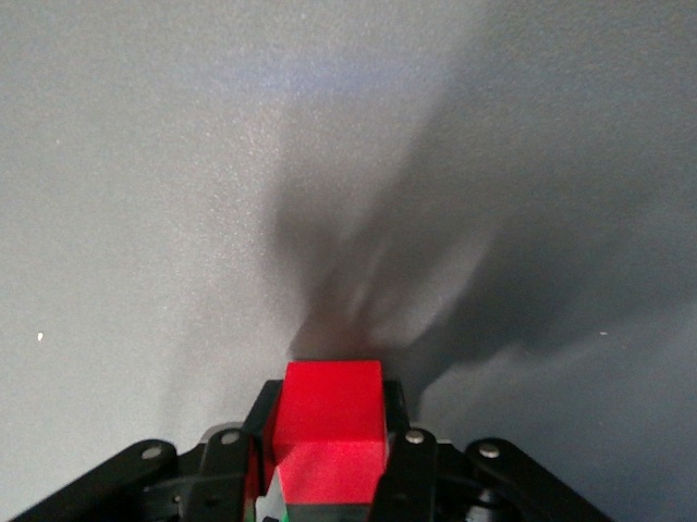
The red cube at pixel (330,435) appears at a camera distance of 0.12 meters.
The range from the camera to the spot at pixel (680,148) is 0.11 meters.
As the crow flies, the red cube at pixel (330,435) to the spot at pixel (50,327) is 0.12 meters.
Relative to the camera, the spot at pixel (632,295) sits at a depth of 0.13 meters.
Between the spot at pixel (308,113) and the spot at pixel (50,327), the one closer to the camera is the spot at pixel (308,113).
